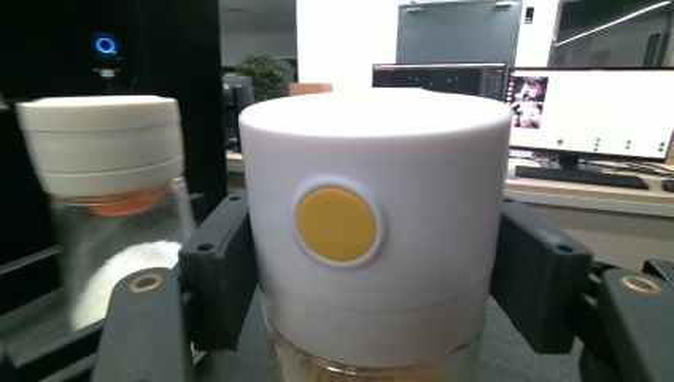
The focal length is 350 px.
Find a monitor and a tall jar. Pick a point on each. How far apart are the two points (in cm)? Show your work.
Monitor: pixel (474, 78), depth ≈ 154.5 cm
Tall jar: pixel (85, 169), depth ≈ 16.2 cm
Gap across the image ≈ 88.6 cm
Depth gap = 154.5 - 16.2 = 138.3 cm
Straight-line distance = √(gap across the image² + depth gap²) = √(88.6² + 138.3²) = 164.2 cm
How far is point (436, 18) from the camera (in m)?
2.971
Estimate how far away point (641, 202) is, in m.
1.145
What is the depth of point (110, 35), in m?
1.338
